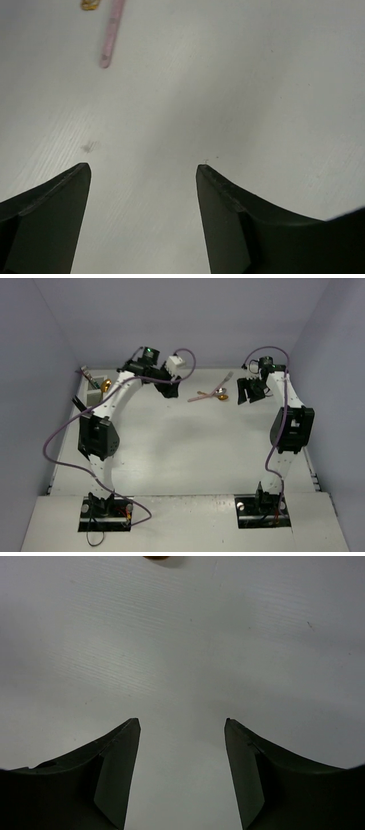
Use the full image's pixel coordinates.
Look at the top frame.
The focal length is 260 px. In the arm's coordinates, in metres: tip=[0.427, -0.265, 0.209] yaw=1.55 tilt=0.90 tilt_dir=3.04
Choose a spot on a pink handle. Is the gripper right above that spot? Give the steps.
Pink handle: at (110, 31)
Spot straight below the gripper: (132, 154)
Offset right in the picture ~ -0.028 m
Offset up in the picture ~ 0.149 m
Picture right, in the arm's axes = (cos(yaw), sin(yaw)) = (cos(1.55), sin(1.55)) = (0.021, 1.000)
Picture up, in the arm's axes = (-sin(yaw), cos(yaw)) = (-1.000, 0.021)
Move = offset right * picture right + offset up * picture up = -0.028 * (0.021, 1.000) + 0.149 * (-1.000, 0.021) = (-0.150, -0.025) m
New position = tip + move = (0.427, -0.265) + (-0.150, -0.025) = (0.277, -0.290) m
Distance to move = sqrt((-0.150)**2 + (-0.025)**2) = 0.152 m
Lined up (within 0.02 m)? 0.152 >= 0.02, so no
